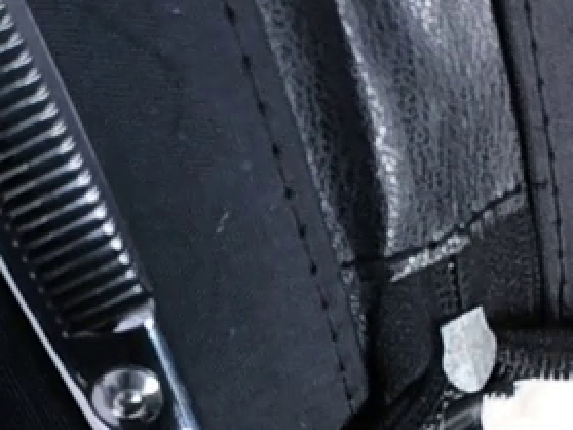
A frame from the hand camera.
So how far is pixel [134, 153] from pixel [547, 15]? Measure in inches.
2.4 in
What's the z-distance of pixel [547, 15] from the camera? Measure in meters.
0.095 m
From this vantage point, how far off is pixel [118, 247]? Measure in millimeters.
83 mm
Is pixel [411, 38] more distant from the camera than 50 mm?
yes
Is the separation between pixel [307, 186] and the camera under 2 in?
no
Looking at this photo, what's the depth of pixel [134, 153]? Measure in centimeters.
8.1 cm
